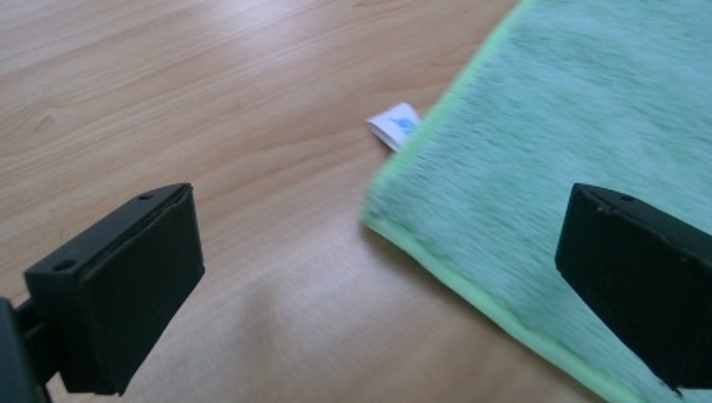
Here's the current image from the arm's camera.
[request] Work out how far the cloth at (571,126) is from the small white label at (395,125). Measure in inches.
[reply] 3.0 inches
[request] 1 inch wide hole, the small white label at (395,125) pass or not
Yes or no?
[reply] yes
